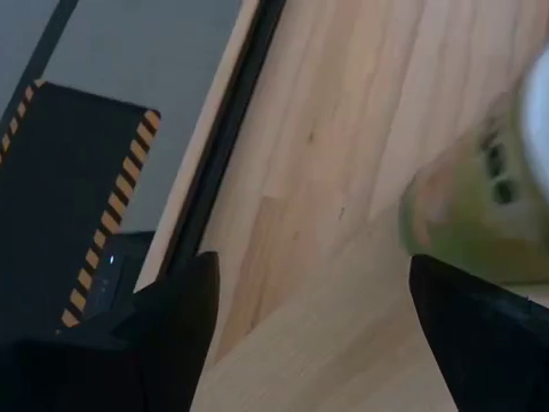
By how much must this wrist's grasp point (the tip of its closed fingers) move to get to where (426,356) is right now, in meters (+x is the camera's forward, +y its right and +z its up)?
(0.041, 0.048, -0.042)

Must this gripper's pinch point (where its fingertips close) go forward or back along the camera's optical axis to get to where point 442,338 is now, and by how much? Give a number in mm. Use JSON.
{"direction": "back", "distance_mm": 20}

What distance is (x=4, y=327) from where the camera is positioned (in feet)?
3.652

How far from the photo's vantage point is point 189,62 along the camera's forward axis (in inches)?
51.46

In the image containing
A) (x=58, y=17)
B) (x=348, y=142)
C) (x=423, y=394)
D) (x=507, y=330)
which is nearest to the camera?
(x=507, y=330)

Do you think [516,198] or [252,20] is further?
[252,20]

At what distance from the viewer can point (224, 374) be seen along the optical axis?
15.8 cm

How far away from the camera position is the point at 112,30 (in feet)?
4.478

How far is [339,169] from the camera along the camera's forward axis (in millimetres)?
320

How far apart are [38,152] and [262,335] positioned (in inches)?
53.09

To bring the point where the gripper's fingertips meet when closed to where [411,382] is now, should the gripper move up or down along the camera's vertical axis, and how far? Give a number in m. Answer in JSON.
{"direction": "down", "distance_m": 0.053}

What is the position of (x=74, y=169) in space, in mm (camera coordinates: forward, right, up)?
(1216, -643, 116)

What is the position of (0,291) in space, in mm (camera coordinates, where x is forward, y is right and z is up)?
(1141, -828, -258)

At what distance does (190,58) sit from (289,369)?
4.357ft

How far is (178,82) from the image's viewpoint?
1.290 m

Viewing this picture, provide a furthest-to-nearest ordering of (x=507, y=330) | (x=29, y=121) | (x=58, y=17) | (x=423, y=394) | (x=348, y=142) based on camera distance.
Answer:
(x=58, y=17), (x=29, y=121), (x=348, y=142), (x=423, y=394), (x=507, y=330)

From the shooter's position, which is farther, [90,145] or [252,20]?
[90,145]

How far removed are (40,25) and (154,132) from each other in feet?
2.098

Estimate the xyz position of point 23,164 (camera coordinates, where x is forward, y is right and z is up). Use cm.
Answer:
(123.6, -82.0, 13.6)

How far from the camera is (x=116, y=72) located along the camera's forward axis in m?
1.318

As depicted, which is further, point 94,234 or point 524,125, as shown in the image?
point 94,234

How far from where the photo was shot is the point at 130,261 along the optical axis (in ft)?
2.071

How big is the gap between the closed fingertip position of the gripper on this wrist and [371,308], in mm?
59

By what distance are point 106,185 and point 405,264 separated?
1195 millimetres

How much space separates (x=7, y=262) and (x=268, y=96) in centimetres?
118.7

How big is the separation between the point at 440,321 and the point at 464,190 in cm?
3.7

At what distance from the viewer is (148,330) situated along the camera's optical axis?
6.2 cm
